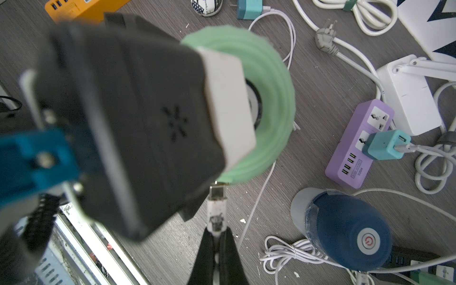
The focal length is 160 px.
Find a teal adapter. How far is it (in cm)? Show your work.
Pixel: (382, 141)
Endpoints: (386, 131), (387, 159)
Apparent size = √((387 − 386)² + (159 − 131)²) = 28 px
Real size ≈ 4.3 cm
Distance = focal length × real size / apparent size = 160 × 4.3 / 28 = 24.6 cm
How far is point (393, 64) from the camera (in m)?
0.307
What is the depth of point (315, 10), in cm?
32.9
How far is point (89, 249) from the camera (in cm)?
28.4
